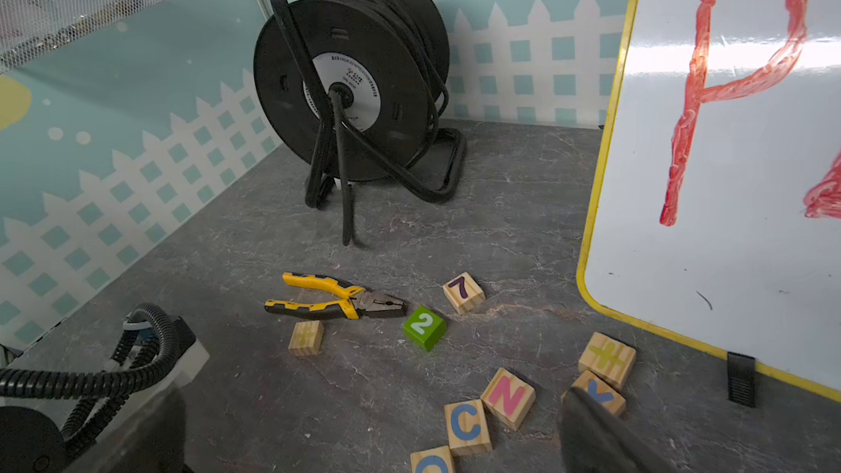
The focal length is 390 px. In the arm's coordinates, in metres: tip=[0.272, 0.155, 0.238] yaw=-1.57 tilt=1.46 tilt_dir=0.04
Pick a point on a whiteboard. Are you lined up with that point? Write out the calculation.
Whiteboard: at (755, 284)
Where the gripper would land if lowered straight down: below the picture
Gap right in the picture: about 0.207 m
Gap up in the picture: about 0.131 m
Picture right, in the arm's axes = (cos(yaw), sin(yaw)) = (cos(-1.57), sin(-1.57)) = (0.001, -1.000)
Picture up, in the arm's axes = (-sin(yaw), cos(yaw)) = (1.000, 0.001)
Move = gap right * picture right + gap up * picture up = 0.207 * (0.001, -1.000) + 0.131 * (1.000, 0.001) = (0.131, -0.207) m
New position = tip + move = (0.272, 0.155) + (0.131, -0.207) = (0.403, -0.052) m
Length of the move = sqrt(0.131^2 + (-0.207)^2) = 0.245 m
Lined up (within 0.02 m)? 0.245 >= 0.02, so no
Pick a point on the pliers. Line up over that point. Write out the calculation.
Pliers: at (341, 289)
Where the gripper would land if lowered straight down: below the picture
Gap right in the picture: about -0.108 m
Gap up in the picture: about 0.266 m
Picture right, in the arm's axes = (cos(yaw), sin(yaw)) = (cos(-1.57), sin(-1.57)) = (0.001, -1.000)
Picture up, in the arm's axes = (-sin(yaw), cos(yaw)) = (1.000, 0.001)
Move = gap right * picture right + gap up * picture up = -0.108 * (0.001, -1.000) + 0.266 * (1.000, 0.001) = (0.266, 0.108) m
New position = tip + move = (0.272, 0.155) + (0.266, 0.108) = (0.538, 0.263) m
Length of the move = sqrt(0.266^2 + 0.108^2) = 0.287 m
Lined up to begin with (within 0.02 m)? 0.287 >= 0.02, so no
